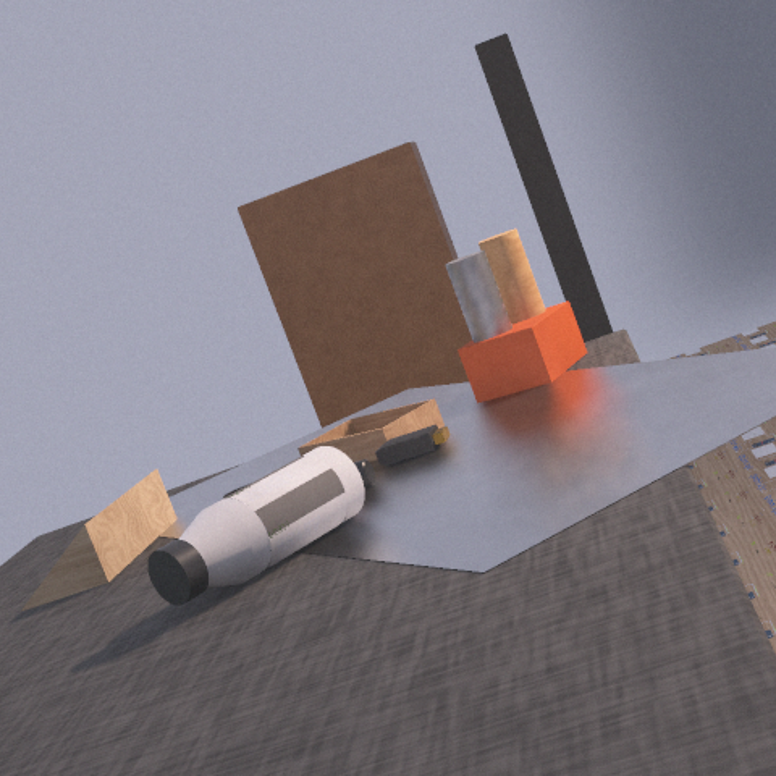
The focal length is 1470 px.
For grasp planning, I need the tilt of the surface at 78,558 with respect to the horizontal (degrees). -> 90°
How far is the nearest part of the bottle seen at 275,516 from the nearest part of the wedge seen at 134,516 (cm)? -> 14.2 cm
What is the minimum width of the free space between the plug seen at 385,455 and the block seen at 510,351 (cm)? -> 10.2 cm
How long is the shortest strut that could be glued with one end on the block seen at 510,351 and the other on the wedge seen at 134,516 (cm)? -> 22.6 cm
